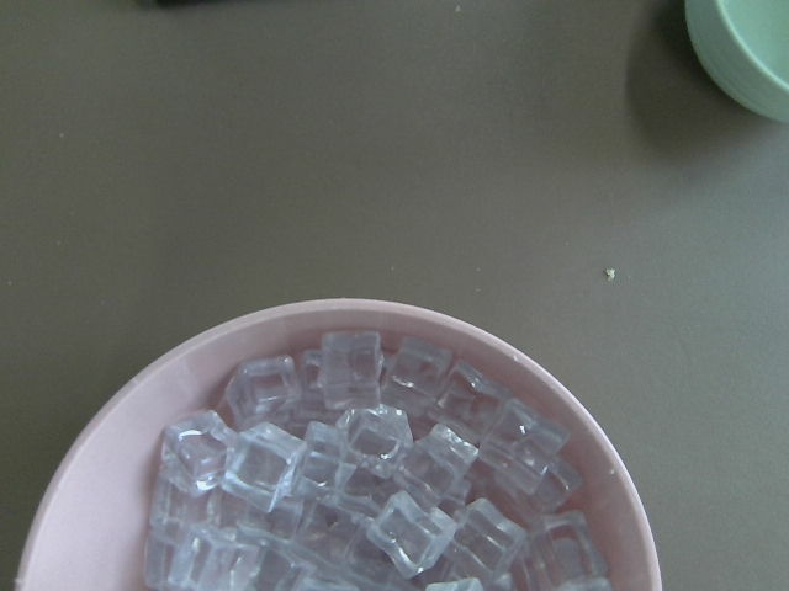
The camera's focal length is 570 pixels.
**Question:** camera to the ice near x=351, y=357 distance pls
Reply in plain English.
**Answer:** The depth at the ice near x=351, y=357 is 21.4 cm.

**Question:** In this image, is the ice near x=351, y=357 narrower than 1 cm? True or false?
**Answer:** False.

